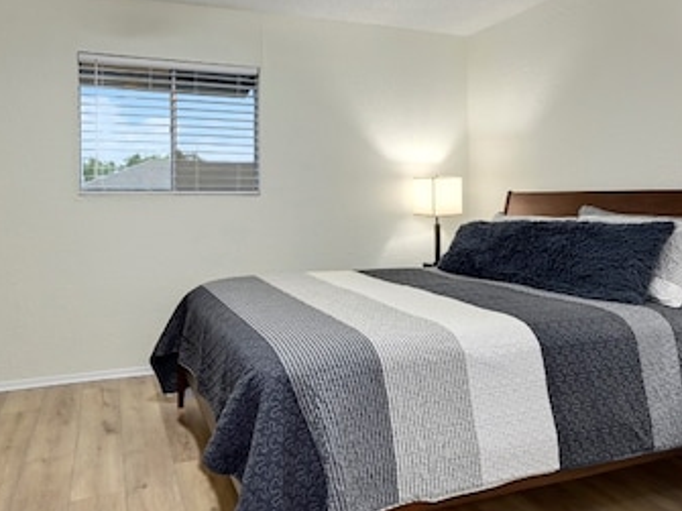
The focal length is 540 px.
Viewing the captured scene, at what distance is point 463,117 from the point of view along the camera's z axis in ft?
14.6

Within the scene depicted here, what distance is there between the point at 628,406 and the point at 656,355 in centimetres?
22

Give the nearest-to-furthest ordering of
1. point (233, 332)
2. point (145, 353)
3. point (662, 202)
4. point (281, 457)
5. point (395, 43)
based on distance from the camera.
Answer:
point (281, 457) < point (233, 332) < point (662, 202) < point (145, 353) < point (395, 43)

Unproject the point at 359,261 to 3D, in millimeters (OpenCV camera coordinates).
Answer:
(114, 24, 4134)

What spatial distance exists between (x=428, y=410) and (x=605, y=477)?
47.9 inches

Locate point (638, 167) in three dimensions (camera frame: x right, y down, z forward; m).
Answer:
(1.60, -0.50, 3.10)

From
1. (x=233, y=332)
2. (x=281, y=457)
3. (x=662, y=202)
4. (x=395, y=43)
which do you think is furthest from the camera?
(x=395, y=43)

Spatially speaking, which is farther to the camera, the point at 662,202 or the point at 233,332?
the point at 662,202

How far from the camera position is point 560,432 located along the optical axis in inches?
73.6

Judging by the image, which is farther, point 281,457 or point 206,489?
point 206,489

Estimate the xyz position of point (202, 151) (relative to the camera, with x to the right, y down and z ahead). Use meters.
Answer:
(-0.97, -0.73, 3.57)

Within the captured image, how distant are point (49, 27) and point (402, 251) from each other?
9.64 ft

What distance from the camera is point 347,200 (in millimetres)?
4041

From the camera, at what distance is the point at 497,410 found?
1776mm

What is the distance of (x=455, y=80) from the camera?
4.37 metres

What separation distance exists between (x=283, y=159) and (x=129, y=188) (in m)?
1.09

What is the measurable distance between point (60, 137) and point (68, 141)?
0.17 feet

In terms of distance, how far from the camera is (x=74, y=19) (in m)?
3.07

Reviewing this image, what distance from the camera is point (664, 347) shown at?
2.08 m

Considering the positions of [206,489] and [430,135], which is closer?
[206,489]

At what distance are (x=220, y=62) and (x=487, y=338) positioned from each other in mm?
2651

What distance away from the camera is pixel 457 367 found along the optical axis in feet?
5.69

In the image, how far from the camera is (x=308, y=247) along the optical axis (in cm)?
394
